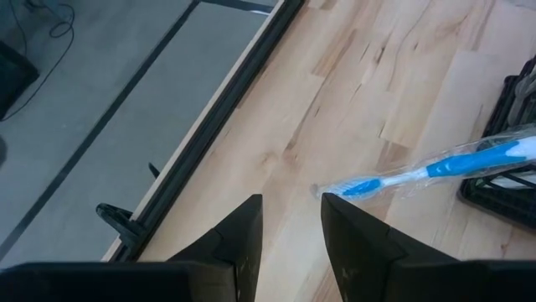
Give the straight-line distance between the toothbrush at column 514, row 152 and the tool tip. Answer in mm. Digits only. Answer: 153
